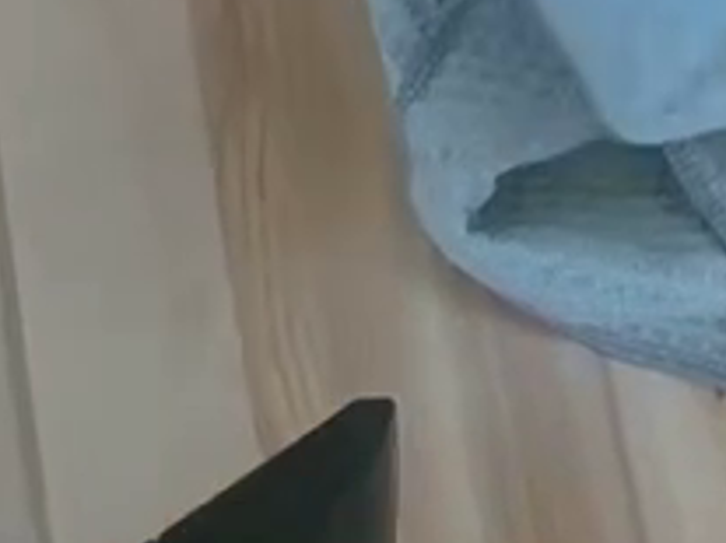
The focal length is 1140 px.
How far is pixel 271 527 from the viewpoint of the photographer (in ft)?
0.26

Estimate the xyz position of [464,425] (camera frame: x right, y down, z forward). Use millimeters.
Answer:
(23, 33, 246)

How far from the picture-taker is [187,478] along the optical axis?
244 millimetres

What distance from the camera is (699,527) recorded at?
0.24 m

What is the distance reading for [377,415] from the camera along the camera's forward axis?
0.10 m

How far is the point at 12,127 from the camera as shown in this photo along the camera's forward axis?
0.25 metres

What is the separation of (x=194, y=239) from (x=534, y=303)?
75mm

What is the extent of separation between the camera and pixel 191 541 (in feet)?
0.25

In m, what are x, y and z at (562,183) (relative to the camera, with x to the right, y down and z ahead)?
(0.044, -0.019, 0.247)

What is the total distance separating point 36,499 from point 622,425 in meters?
0.12

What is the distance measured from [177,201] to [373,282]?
0.05m

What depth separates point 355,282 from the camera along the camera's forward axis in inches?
9.85

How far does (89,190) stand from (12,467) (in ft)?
0.20

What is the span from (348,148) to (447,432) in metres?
0.07

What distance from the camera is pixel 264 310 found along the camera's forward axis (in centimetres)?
24.9

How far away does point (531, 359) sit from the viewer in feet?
0.82

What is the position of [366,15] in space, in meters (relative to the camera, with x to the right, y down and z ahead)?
(0.002, -0.058, 0.259)
